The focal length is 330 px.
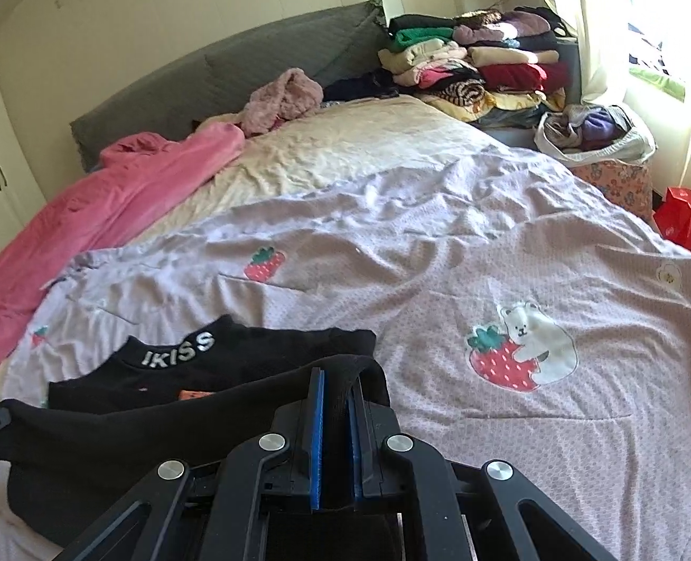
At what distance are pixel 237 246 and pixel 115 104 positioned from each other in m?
2.012

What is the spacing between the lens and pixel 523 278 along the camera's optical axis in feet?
0.937

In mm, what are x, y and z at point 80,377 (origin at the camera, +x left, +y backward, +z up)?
(335, -294, -119)

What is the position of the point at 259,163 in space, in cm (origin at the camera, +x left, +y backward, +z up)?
(25.4, -89.9, 35.1)

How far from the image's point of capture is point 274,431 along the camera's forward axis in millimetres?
79

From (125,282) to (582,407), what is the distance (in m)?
0.597

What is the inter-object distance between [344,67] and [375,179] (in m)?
1.463

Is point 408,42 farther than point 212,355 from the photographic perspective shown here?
Yes

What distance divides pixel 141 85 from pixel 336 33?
4.073 feet

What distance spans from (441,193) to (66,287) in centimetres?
83.2

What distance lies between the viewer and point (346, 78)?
157.9 cm

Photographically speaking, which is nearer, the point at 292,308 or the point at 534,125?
the point at 292,308

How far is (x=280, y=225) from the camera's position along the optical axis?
0.469 metres

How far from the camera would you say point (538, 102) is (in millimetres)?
1174

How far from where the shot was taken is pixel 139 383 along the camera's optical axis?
0.274m

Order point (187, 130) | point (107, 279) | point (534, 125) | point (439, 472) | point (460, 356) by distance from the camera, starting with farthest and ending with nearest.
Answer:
1. point (187, 130)
2. point (534, 125)
3. point (107, 279)
4. point (460, 356)
5. point (439, 472)

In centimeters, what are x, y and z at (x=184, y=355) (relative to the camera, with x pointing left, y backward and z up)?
(16.4, -29.5, -7.5)

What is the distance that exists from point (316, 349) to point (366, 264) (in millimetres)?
120

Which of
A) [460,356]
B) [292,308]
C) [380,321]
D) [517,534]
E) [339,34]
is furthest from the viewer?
[339,34]

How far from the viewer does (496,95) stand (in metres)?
1.195

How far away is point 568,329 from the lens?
22.5 cm

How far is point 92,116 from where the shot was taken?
1.463 metres

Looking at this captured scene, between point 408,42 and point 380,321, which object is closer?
point 380,321
